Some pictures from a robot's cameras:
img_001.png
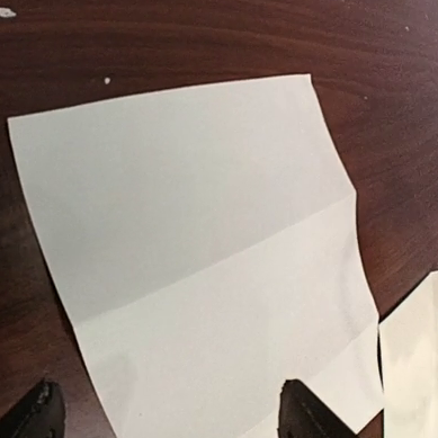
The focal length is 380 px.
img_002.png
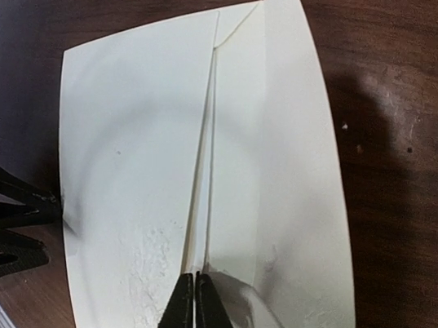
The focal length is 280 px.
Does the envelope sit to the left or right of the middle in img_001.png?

right

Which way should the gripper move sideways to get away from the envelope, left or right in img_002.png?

right

